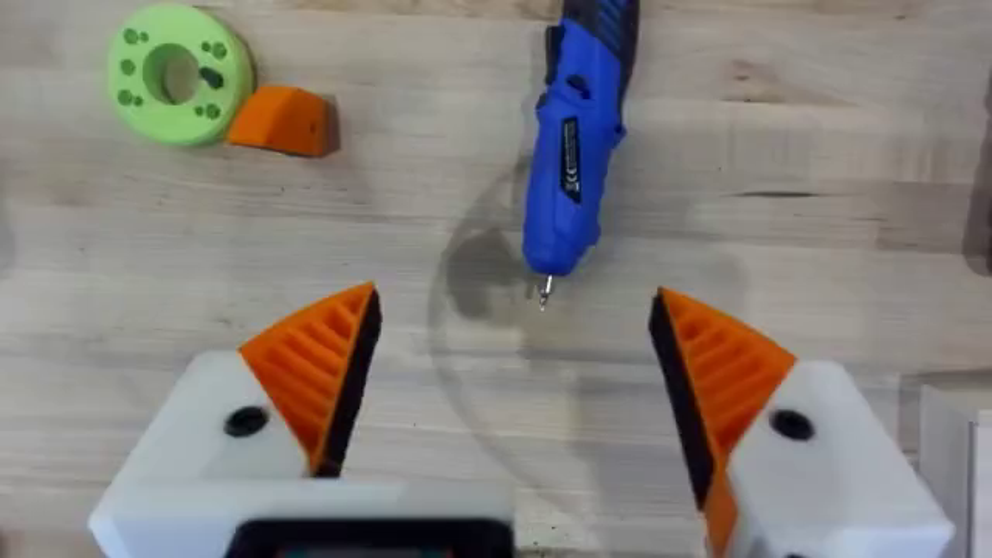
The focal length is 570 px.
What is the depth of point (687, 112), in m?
0.37
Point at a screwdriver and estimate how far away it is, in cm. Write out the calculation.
Position in the image: (591, 44)
Edges: (535, 148), (610, 157)
Apparent size = sqrt((610 - 535)**2 + (157 - 148)**2) = 76 px
Real size ~ 4.6 cm
Distance from the camera = focal length * real size / apparent size = 570 * 4.6 / 76 = 34.5 cm
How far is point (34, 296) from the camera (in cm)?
40.4
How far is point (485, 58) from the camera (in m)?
0.37
